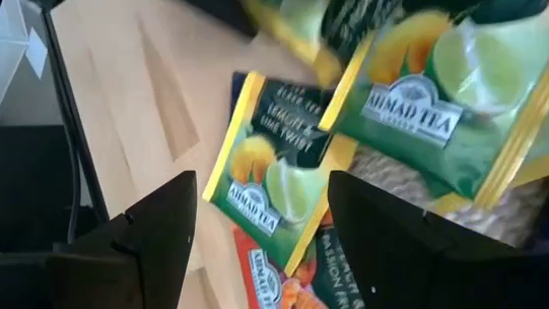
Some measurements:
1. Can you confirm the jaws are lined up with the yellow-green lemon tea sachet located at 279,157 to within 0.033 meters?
yes
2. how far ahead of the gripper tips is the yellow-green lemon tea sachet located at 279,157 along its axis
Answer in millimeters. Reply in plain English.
Depth-wise, along the approach, the yellow-green lemon tea sachet located at 279,157 lies in front of the fingers by 46 millimeters.
